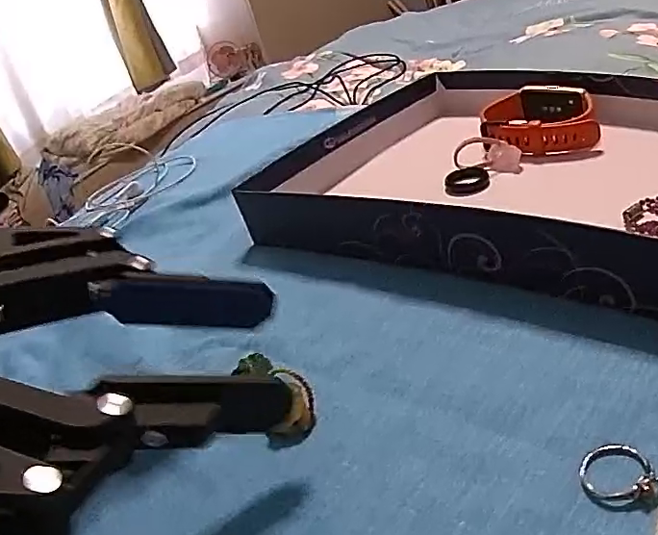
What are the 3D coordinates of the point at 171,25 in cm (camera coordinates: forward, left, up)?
(259.9, 77.7, 118.7)

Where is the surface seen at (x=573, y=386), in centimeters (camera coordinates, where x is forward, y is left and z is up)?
(15.7, -7.0, -3.3)

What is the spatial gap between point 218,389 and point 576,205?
17.5 cm

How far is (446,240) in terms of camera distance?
0.217m

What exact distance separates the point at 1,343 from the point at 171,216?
139 mm

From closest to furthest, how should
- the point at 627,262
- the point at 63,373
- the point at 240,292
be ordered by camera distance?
the point at 627,262 → the point at 240,292 → the point at 63,373

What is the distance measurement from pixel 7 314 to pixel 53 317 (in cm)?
1.7

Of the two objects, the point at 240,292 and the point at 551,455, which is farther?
the point at 240,292

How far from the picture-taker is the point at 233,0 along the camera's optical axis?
245.0cm

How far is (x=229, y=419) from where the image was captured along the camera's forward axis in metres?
0.156

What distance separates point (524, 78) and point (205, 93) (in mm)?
2298

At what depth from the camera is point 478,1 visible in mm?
1419

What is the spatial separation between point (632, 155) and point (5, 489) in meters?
0.297

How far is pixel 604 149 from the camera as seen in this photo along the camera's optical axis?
0.946 ft

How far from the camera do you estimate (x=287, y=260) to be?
0.932 ft

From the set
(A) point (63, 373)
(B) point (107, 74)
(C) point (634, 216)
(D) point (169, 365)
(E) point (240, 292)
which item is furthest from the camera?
(B) point (107, 74)

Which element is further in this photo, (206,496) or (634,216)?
(634,216)

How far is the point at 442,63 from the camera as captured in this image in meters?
1.009

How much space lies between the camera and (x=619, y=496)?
0.395 feet

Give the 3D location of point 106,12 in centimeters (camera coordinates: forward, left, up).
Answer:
(235.4, 102.0, 119.7)

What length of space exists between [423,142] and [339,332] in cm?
18.5

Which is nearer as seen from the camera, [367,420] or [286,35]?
[367,420]

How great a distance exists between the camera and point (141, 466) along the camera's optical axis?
0.195 meters
